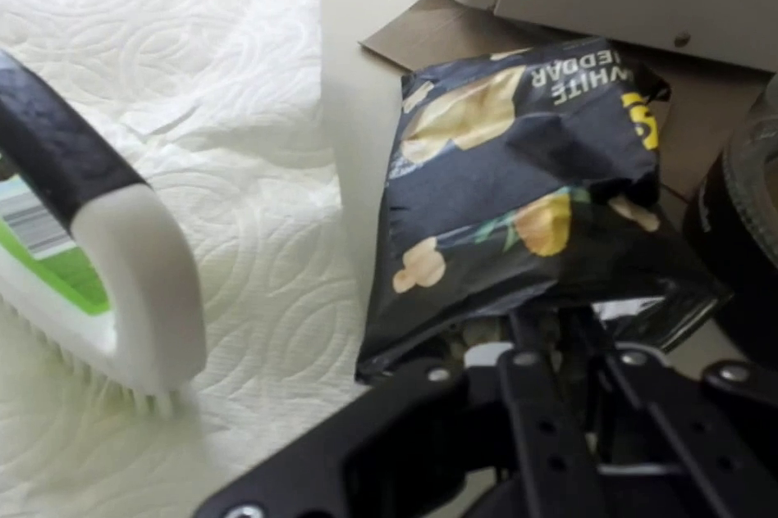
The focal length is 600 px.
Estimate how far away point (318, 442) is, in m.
0.10
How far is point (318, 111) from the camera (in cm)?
21.5
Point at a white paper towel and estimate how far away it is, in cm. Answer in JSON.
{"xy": [47, 476], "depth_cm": 14.2}
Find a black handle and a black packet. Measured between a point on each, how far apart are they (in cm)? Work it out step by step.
Black handle: at (69, 165), depth ~ 13.1 cm
Black packet: at (521, 220), depth ~ 16.6 cm
Difference in the image plane ~ 10.4 cm
Depth difference = 16.6 - 13.1 = 3.5 cm
Distance = sqrt(difference in the image plane**2 + depth difference**2) = sqrt(10.4**2 + 3.5**2) = 11.0 cm
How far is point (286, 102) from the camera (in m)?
0.22
